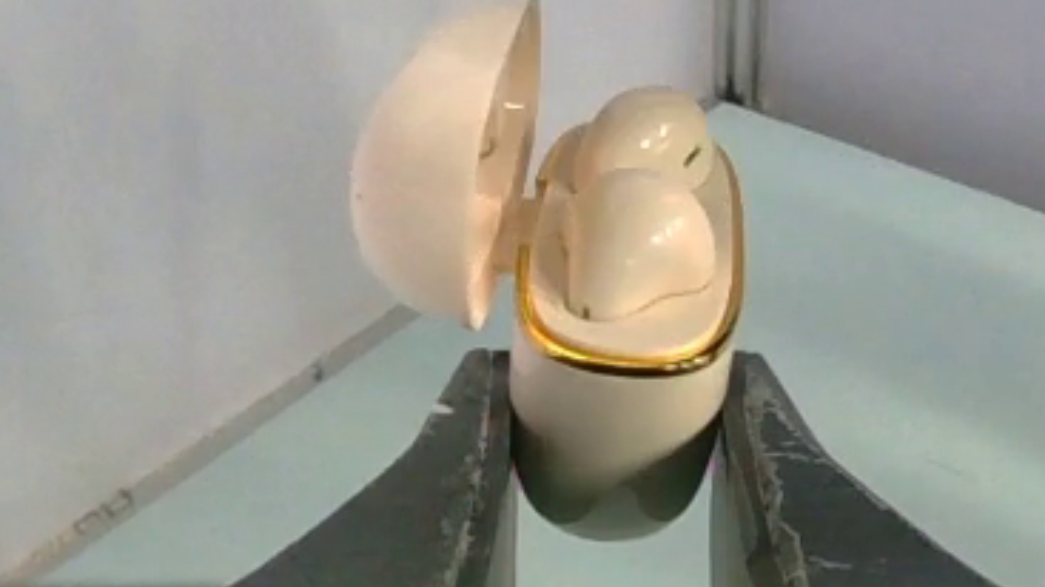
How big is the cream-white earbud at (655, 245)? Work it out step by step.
Physical span ≈ 1.5 cm
Edge pixels: (565, 245), (716, 245)
Apparent span = 716 − 565 = 151 px
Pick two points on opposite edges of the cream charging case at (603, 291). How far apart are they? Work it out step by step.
Physical span ≈ 5.1 cm
Edge pixels: (428, 34), (711, 448)
Apparent span = √((711 − 428)² + (448 − 34)²) = 501 px
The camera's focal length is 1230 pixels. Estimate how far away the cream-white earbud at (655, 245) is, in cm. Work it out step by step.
Distance = focal length × physical span ÷ apparent span = 1230 × 1.5 ÷ 151 = 12.2 cm
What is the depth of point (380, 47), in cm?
68.5
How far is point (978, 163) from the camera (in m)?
0.890
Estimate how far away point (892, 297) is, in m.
0.744
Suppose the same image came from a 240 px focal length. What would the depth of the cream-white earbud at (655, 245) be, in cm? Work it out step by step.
Distance = focal length × physical span ÷ apparent span = 240 × 1.5 ÷ 151 = 2.4 cm
